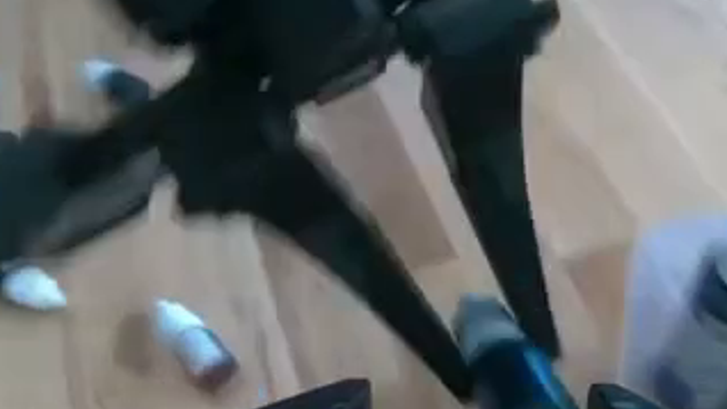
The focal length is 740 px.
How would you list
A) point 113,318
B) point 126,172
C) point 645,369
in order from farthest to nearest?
1. point 113,318
2. point 645,369
3. point 126,172

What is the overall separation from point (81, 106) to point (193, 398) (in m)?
0.199

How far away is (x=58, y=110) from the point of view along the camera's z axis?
431mm

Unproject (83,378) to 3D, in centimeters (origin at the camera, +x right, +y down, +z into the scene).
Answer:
(-12.0, 7.5, 32.3)

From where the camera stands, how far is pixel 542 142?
1.259 feet

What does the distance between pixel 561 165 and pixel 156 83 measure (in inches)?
9.06

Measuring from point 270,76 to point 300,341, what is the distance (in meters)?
0.185

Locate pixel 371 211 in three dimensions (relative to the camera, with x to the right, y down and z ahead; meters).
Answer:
(0.005, 0.004, 0.365)

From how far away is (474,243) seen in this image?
13.69 inches

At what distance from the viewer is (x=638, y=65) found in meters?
0.414

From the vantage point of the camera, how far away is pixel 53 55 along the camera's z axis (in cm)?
46.2

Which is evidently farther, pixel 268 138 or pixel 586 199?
pixel 586 199

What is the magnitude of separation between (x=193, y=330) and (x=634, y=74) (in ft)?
0.887

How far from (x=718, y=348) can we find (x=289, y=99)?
0.546ft

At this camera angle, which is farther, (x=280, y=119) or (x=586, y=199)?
(x=586, y=199)

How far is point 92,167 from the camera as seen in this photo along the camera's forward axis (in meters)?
0.164

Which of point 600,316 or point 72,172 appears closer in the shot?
point 72,172

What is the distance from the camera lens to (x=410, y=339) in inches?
6.67

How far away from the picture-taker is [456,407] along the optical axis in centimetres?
29.7

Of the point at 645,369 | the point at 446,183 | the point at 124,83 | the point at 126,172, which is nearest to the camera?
the point at 126,172

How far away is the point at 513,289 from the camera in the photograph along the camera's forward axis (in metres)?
0.170

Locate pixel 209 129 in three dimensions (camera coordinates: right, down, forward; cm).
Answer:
(-3.1, -1.5, 15.9)
